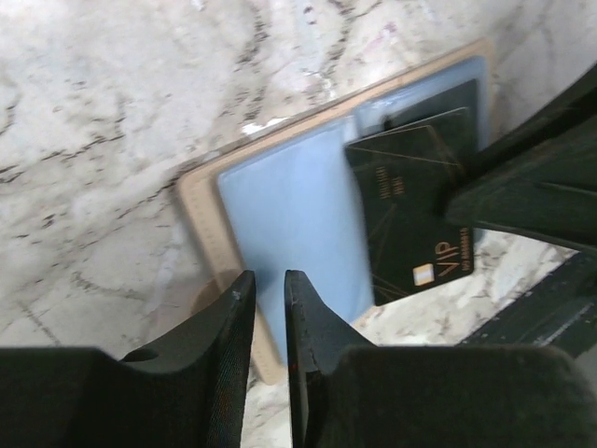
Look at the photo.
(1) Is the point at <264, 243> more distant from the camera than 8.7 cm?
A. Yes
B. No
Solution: A
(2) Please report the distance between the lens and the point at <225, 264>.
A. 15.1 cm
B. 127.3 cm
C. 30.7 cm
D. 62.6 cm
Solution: A
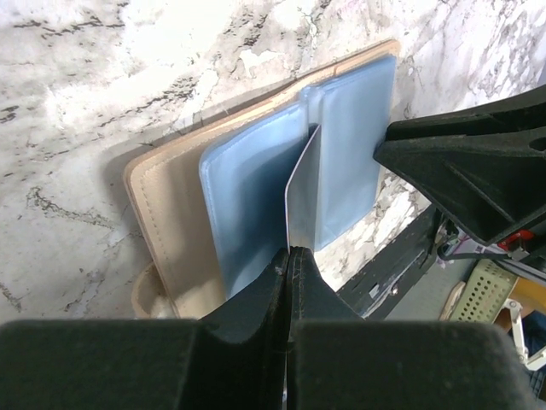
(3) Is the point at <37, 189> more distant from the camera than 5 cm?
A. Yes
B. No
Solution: A
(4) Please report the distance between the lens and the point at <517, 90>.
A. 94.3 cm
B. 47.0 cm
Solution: B
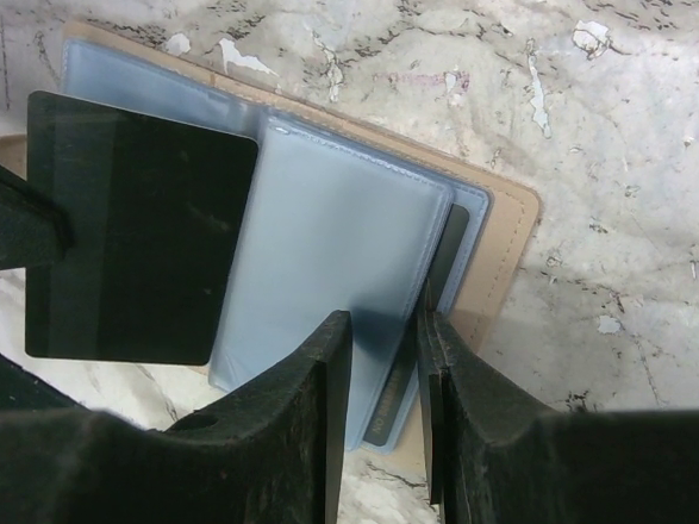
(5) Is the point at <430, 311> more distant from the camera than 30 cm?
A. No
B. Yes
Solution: A
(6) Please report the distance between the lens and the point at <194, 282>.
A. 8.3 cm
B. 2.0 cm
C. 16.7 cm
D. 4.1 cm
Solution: C
